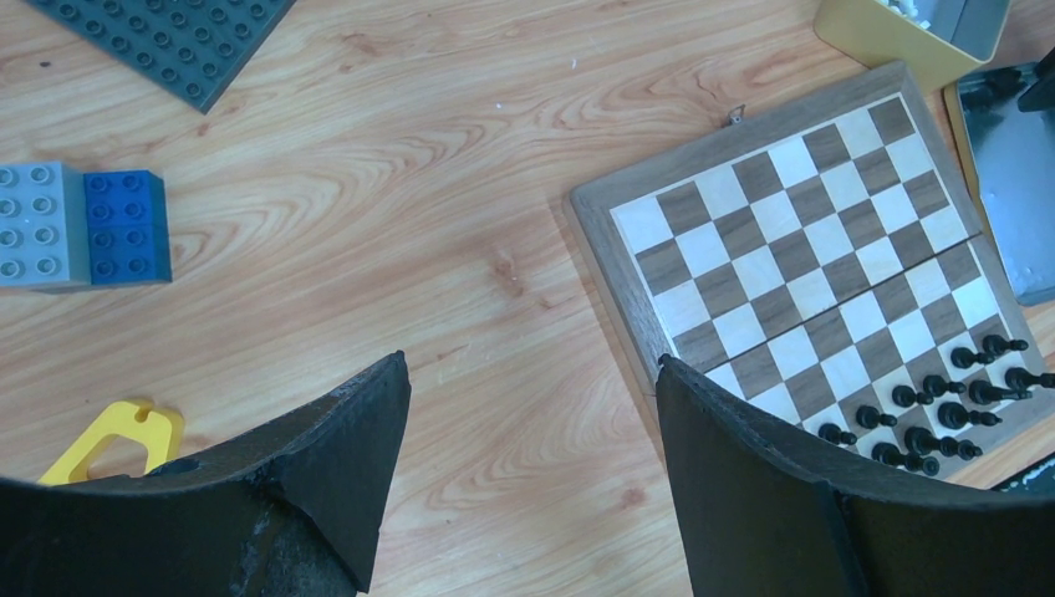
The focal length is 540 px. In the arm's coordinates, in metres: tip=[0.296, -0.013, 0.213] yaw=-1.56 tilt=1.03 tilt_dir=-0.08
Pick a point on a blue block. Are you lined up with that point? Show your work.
Blue block: at (122, 193)
Going straight down, the gripper lands at: (487, 372)
Offset right in the image ≈ -0.211 m
Offset up in the image ≈ 0.098 m
Image right, in the arm's axes = (cos(yaw), sin(yaw)) = (cos(-1.56), sin(-1.56)) = (0.011, -1.000)
Image up, in the arm's axes = (-sin(yaw), cos(yaw)) = (1.000, 0.011)
Move = offset right × image right + offset up × image up = -0.211 × (0.011, -1.000) + 0.098 × (1.000, 0.011) = (0.096, 0.212) m
Target = tip + move = (0.296, -0.013) + (0.096, 0.212) = (0.392, 0.199) m
Length of the move = √(0.096² + 0.212²) = 0.233 m
Lined up (within 0.02 m)? 0.233 ≥ 0.02, so no
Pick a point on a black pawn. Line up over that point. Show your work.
Black pawn: at (870, 417)
Going straight down, the gripper lands at: (487, 372)
Offset right in the image ≈ 0.259 m
Offset up in the image ≈ -0.029 m
Image right, in the arm's axes = (cos(yaw), sin(yaw)) = (cos(-1.56), sin(-1.56)) = (0.011, -1.000)
Image up, in the arm's axes = (-sin(yaw), cos(yaw)) = (1.000, 0.011)
Move = offset right × image right + offset up × image up = 0.259 × (0.011, -1.000) + (-0.029) × (1.000, 0.011) = (-0.026, -0.259) m
Target = tip + move = (0.296, -0.013) + (-0.026, -0.259) = (0.270, -0.272) m
Length of the move = √((-0.026)² + (-0.259)²) = 0.260 m
Lined up to begin with (within 0.02 m)? 0.260 ≥ 0.02, so no
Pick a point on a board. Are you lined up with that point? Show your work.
Board: at (793, 261)
Going straight down, the gripper lands at: (487, 372)
Offset right in the image ≈ 0.207 m
Offset up in the image ≈ 0.077 m
Image right, in the arm's axes = (cos(yaw), sin(yaw)) = (cos(-1.56), sin(-1.56)) = (0.011, -1.000)
Image up, in the arm's axes = (-sin(yaw), cos(yaw)) = (1.000, 0.011)
Move = offset right × image right + offset up × image up = 0.207 × (0.011, -1.000) + 0.077 × (1.000, 0.011) = (0.079, -0.206) m
Target = tip + move = (0.296, -0.013) + (0.079, -0.206) = (0.375, -0.219) m
Length of the move = √(0.079² + (-0.206)²) = 0.221 m
Lined up (within 0.02 m)? 0.221 ≥ 0.02, so no
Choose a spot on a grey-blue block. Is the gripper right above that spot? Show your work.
Grey-blue block: at (41, 187)
Going straight down, the gripper lands at: (487, 372)
Offset right in the image ≈ -0.239 m
Offset up in the image ≈ 0.094 m
Image right, in the arm's axes = (cos(yaw), sin(yaw)) = (cos(-1.56), sin(-1.56)) = (0.011, -1.000)
Image up, in the arm's axes = (-sin(yaw), cos(yaw)) = (1.000, 0.011)
Move = offset right × image right + offset up × image up = -0.239 × (0.011, -1.000) + 0.094 × (1.000, 0.011) = (0.091, 0.240) m
Target = tip + move = (0.296, -0.013) + (0.091, 0.240) = (0.387, 0.227) m
Length of the move = √(0.091² + 0.240²) = 0.257 m
Lined up (within 0.02 m)? 0.257 ≥ 0.02, so no
